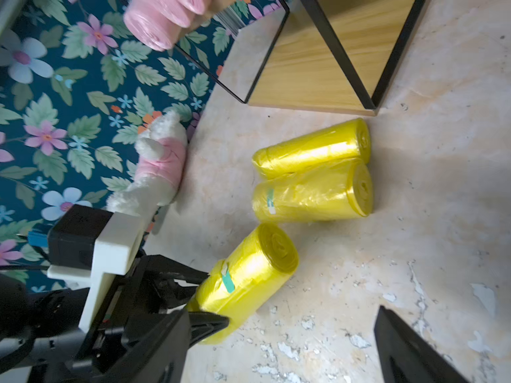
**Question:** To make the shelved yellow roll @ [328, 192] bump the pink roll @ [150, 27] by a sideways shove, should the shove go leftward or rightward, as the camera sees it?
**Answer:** leftward

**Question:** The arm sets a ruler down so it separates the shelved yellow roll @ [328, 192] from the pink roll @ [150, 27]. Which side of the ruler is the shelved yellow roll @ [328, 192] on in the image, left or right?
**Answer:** right

